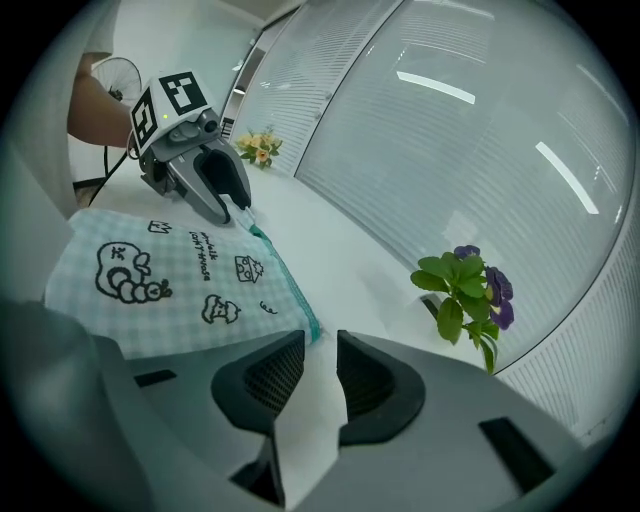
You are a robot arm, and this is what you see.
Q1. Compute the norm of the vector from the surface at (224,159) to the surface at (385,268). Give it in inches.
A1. Around 14.5 inches.

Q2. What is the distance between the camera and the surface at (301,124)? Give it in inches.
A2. Around 21.5 inches.

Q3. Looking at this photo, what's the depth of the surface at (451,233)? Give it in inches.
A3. Around 13.0 inches.

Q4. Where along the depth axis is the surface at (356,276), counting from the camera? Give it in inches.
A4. Around 10.0 inches.

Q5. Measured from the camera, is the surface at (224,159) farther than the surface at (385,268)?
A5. No.

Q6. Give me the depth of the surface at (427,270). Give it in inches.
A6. Around 4.9 inches.

